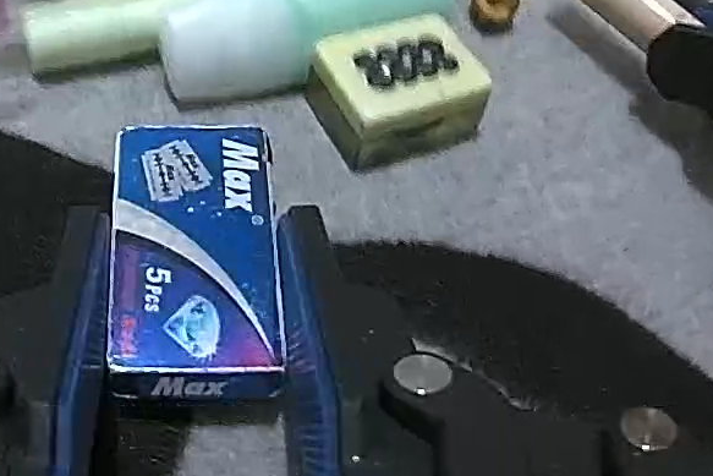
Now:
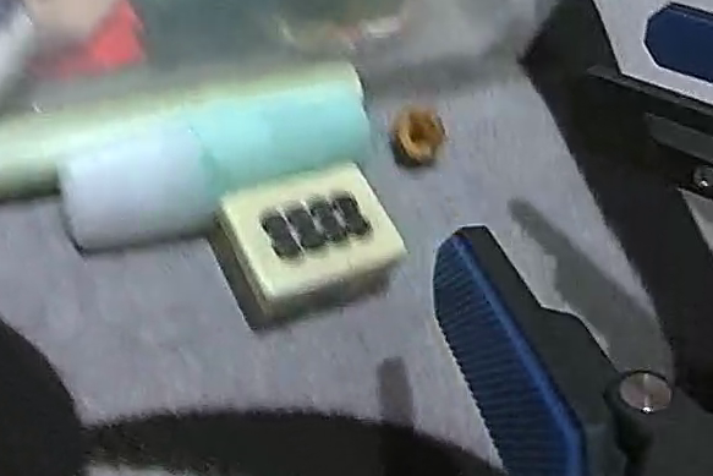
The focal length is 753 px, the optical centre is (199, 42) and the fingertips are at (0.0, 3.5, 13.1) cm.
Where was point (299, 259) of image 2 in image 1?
[393, 89]
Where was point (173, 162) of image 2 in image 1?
[266, 13]
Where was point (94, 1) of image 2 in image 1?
out of view
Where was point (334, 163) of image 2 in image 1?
[418, 14]
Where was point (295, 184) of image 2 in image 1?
[383, 29]
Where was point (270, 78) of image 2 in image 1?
out of view
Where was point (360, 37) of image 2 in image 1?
out of view
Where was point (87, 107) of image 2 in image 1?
out of view
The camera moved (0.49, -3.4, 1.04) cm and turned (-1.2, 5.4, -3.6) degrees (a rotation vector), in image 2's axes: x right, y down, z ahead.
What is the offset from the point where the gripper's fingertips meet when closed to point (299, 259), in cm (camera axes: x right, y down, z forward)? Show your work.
Same point in image 1: (393, 89)
Lens distortion: small
Corrected for the turn = (393, 89) rotated by (1.2, -5.4, 3.6) degrees = (316, 82)
Parallax in y = 82 - 259 = -177 px
Pixels from centre = 82 - 42 = 40 px
Depth = (focal length × move down - pixels from centre × move ahead) / parallax = (753 × (-3.4) - 40 × 1.04) / (-177) = (-2560.2 - 41.6) / (-177) = -2601.8 / (-177) = 14.7 cm
Right of the camera ≈ 2.0 cm
Down from the camera ≈ 4.4 cm
From the fingertips = (right, down, depth) - fingertips = (2.0, 4.4, 14.7) - (0.0, 3.5, 13.1) = (2.0, 0.9, 1.6) cm
Is that point where the fingertips would close? maybe
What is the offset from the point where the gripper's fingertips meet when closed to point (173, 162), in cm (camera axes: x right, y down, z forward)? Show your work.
Same point in image 1: (266, 13)
Lens distortion: small
Corrected for the turn = (266, 13) rotated by (1.2, -5.4, 3.6) degrees = (197, -1)
Parallax in y = -1 - 162 = -163 px
Pixels from centre = -1 - 42 = -43 px
Depth = (focal length × move down - pixels from centre × move ahead) / parallax = (753 × (-3.4) - (-43) × 1.04) / (-163) = (-2560.2 - (-44.72)) / (-163) = -2515.48 / (-163) = 15.4 cm
Right of the camera = (x - centre x) × depth / focal length = (173 - 199) × 15.4 / 753 = -0.5 cm
Down from the camera = (y - centre y) × depth / focal length = (162 - 42) × 15.4 / 753 = 2.5 cm
From the fingertips = (right, down, depth) - fingertips = (-0.5, 2.5, 15.4) - (0.0, 3.5, 13.1) = (-0.5, -1.0, 2.3) cm
Is that point where the fingertips would close? no
